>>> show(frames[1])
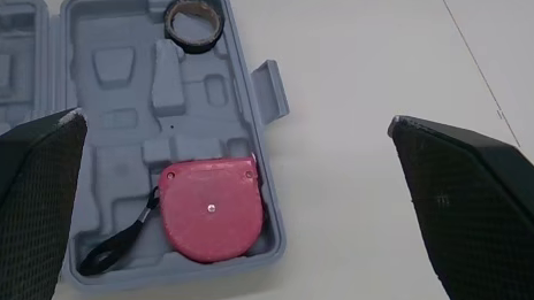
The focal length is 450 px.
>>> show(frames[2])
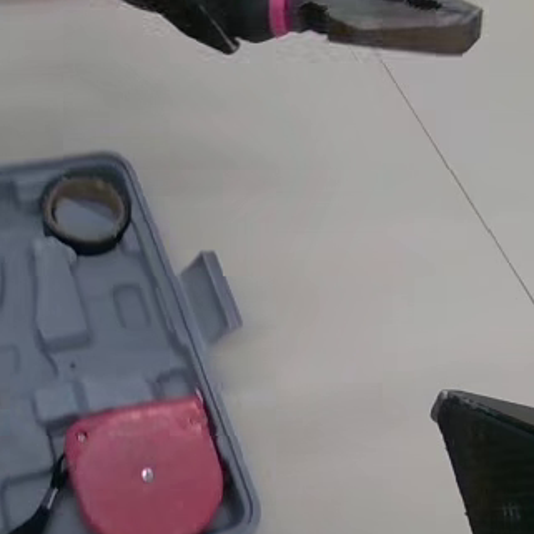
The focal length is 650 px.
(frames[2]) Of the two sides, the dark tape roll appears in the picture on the left.
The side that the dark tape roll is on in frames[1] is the left.
